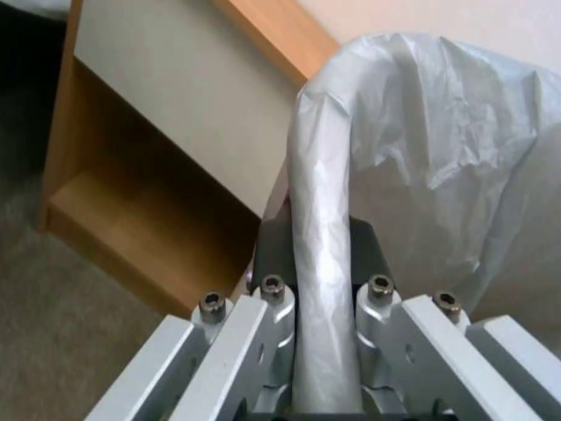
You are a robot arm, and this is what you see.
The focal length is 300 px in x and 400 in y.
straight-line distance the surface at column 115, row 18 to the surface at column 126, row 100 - 7.5 centimetres.
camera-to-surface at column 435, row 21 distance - 58.2 centimetres.
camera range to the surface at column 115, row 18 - 34.9 centimetres.
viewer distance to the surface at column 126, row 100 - 39.2 centimetres.
